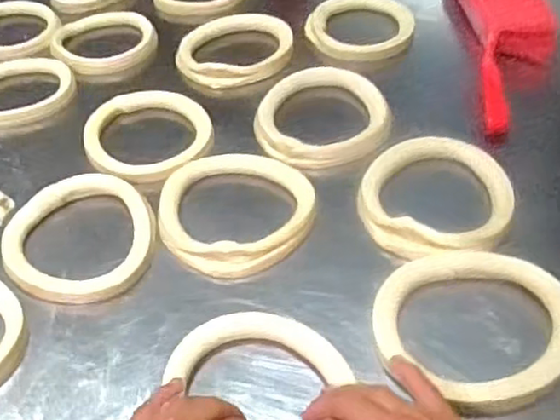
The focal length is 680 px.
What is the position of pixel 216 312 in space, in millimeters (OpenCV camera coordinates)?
(-54, 87, 570)

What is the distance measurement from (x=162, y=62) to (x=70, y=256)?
0.363 metres

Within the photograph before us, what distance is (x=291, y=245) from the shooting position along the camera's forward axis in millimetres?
619

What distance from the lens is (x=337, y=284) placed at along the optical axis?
0.610 m

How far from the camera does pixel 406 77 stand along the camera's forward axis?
1536 mm

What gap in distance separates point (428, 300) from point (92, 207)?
33.8cm

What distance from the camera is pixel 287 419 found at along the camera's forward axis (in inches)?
19.88

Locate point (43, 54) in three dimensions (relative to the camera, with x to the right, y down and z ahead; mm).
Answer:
(-332, -218, 919)

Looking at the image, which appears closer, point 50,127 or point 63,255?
point 63,255

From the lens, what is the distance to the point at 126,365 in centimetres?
53.6

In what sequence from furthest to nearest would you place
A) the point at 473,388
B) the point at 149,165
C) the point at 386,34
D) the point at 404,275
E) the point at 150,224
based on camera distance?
the point at 386,34 > the point at 149,165 > the point at 150,224 > the point at 404,275 > the point at 473,388

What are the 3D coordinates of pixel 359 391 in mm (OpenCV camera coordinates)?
(52, 121, 457)

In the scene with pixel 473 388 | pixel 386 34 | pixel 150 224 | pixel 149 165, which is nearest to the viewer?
pixel 473 388

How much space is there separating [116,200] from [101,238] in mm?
47

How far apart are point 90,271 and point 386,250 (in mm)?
274

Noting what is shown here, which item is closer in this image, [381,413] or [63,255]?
[381,413]

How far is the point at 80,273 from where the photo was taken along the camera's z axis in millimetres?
621

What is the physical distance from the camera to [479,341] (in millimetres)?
554

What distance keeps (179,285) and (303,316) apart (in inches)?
4.40

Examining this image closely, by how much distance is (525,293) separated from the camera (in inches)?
22.25

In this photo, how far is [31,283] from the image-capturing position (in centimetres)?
59.1

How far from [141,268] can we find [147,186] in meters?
0.126

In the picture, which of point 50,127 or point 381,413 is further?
point 50,127
